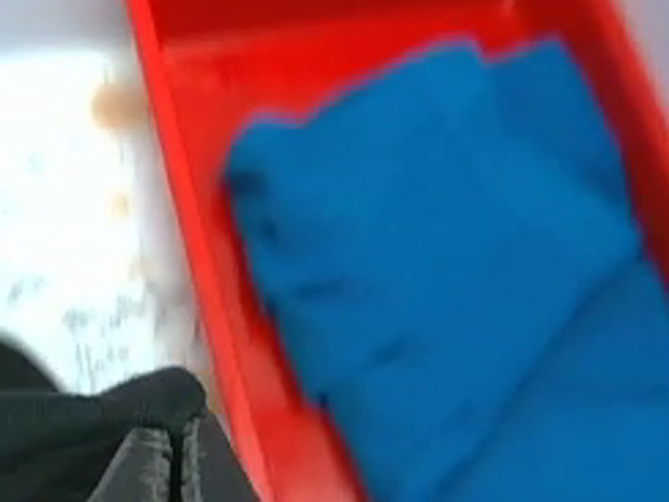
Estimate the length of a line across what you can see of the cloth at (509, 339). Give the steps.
Actual span ≈ 20.7 cm
Edges: (331, 416), (656, 276)
Span in pixels = sqrt((656 - 331)^2 + (416 - 276)^2) = 354 px
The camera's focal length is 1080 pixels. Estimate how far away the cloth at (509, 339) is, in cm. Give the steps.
Distance = focal length * actual span / span in pixels = 1080 * 20.7 / 354 = 63.2 cm
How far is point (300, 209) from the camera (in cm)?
60.1
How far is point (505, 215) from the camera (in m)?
0.603
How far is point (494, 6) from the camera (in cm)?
72.9
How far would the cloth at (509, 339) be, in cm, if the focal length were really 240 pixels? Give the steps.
Distance = focal length * actual span / span in pixels = 240 * 20.7 / 354 = 14.0 cm
